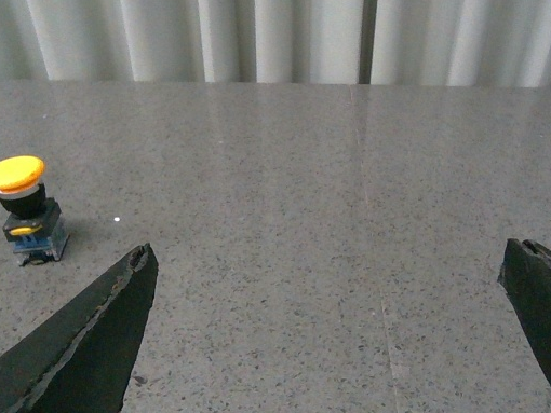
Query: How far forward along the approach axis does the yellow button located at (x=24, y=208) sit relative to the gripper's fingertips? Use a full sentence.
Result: Projected onto the approach axis, the distance from the fingertips to the yellow button located at (x=24, y=208) comes to 16.8 cm.
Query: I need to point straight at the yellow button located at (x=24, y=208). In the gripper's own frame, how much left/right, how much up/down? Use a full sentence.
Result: The alignment correction needed for the yellow button located at (x=24, y=208) in gripper coordinates is 19.1 cm to the left and 11.2 cm down.
